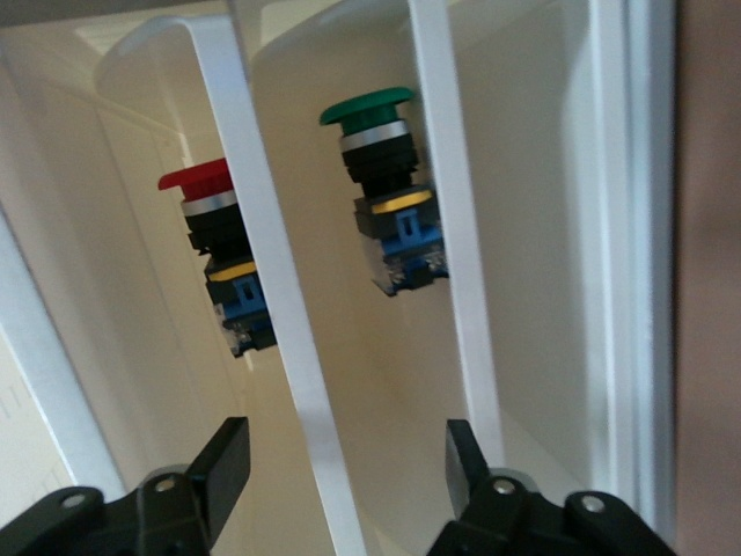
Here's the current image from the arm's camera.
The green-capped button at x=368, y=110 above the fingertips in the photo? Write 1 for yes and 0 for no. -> 1.
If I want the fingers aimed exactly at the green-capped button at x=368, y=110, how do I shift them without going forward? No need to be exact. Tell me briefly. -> That's 1 cm to the right and 13 cm up.
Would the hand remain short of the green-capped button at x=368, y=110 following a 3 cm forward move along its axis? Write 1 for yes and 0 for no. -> 0
